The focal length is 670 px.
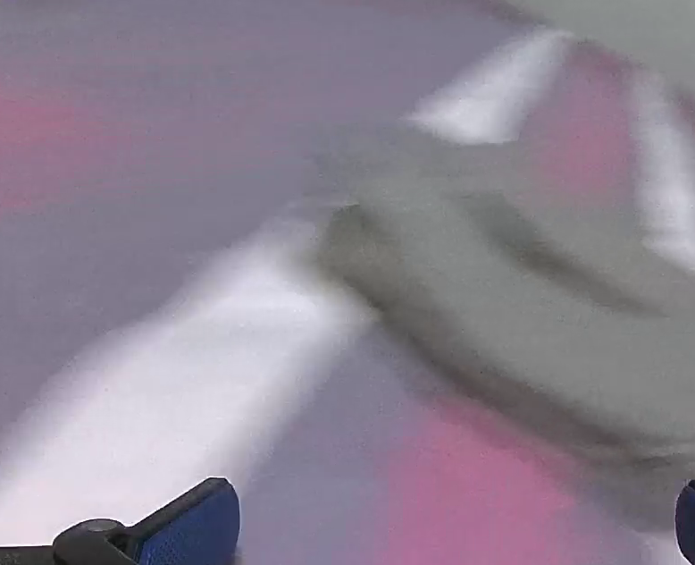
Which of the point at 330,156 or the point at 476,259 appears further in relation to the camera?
the point at 330,156

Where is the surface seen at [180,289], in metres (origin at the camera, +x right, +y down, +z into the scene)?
(-0.063, 0.002, 0.245)

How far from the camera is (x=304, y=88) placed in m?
0.439

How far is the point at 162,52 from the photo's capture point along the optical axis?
41.7cm

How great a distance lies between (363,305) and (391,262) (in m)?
0.026

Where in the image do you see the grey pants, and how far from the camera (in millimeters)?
(548, 278), 314 millimeters

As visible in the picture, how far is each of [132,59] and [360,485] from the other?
1.056ft

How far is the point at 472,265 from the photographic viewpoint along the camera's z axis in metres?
0.291

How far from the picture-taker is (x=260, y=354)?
0.229m

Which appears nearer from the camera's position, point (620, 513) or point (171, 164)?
point (620, 513)

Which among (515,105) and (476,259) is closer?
(476,259)

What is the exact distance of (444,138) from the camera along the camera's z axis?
0.432 meters

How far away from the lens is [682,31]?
1.745 metres

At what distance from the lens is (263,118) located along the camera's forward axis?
1.242ft

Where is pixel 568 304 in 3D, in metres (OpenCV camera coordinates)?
(0.103, 0.010, 0.299)

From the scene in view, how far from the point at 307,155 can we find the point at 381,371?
162mm

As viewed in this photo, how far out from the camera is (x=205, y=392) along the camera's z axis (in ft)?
0.684

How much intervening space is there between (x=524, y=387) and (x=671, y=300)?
0.156 metres
